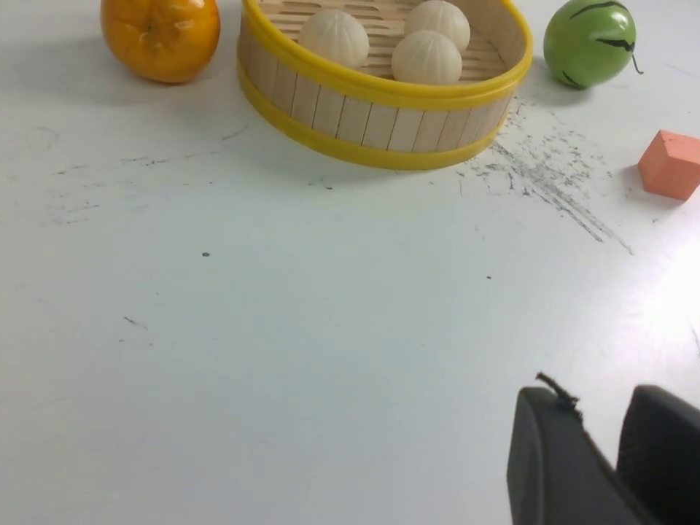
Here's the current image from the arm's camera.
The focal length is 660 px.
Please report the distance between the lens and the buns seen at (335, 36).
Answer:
Roughly 467 mm.
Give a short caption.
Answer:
Toy food items on a scuffed white table
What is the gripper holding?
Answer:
Nothing visible
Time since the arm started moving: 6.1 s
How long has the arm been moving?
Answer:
The arm has been moving for 6.1 s.
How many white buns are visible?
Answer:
Three
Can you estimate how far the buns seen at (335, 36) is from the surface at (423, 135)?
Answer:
Straight line: 94 mm.
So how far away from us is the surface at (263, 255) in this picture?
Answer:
Somewhere near 396 mm.
